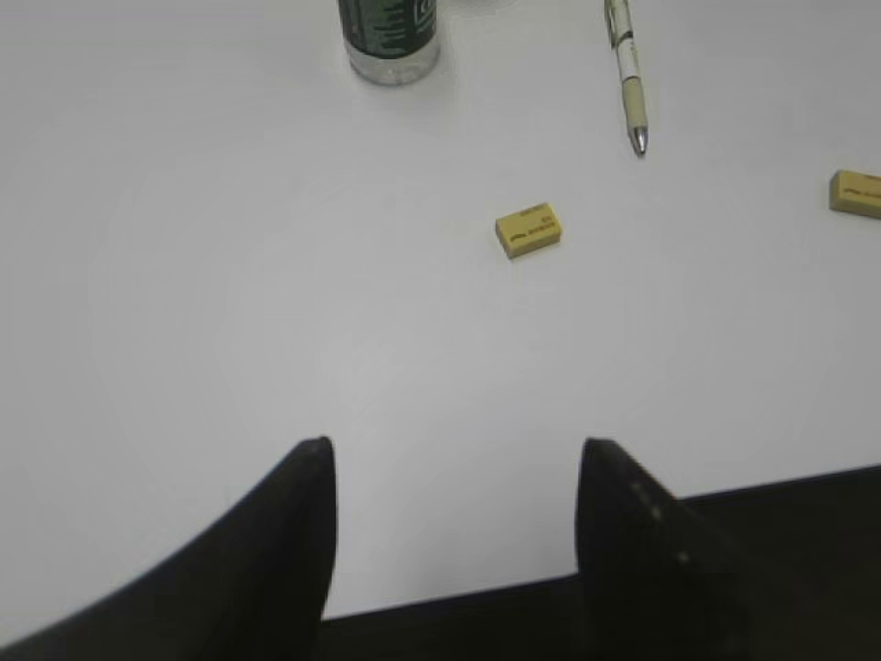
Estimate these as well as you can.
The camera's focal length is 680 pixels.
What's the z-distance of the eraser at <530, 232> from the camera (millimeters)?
370 mm
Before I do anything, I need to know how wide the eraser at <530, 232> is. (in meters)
0.023 m
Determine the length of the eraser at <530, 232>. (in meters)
0.035 m
